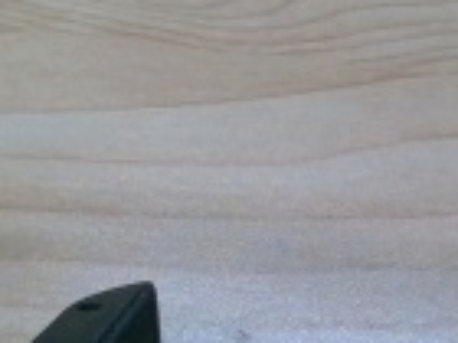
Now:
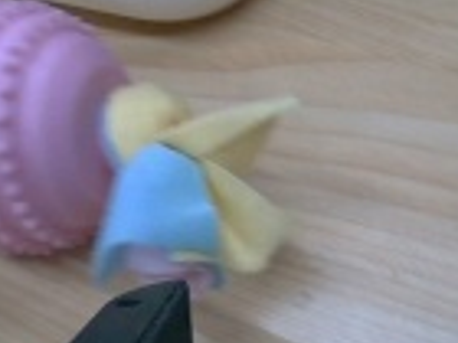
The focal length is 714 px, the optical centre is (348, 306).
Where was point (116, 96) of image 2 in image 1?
out of view
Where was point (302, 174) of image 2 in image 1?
out of view
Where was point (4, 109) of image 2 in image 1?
out of view
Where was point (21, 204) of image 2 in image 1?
out of view
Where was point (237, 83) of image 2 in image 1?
out of view
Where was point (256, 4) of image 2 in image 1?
out of view
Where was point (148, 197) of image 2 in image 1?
out of view
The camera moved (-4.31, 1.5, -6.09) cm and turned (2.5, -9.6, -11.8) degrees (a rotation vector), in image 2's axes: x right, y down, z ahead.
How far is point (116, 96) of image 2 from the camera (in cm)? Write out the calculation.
Same point in image 1: out of view, so can't triangulate
Depth ≈ 15.2 cm
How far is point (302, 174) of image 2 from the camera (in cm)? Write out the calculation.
Same point in image 1: out of view, so can't triangulate
Depth ≈ 19.1 cm
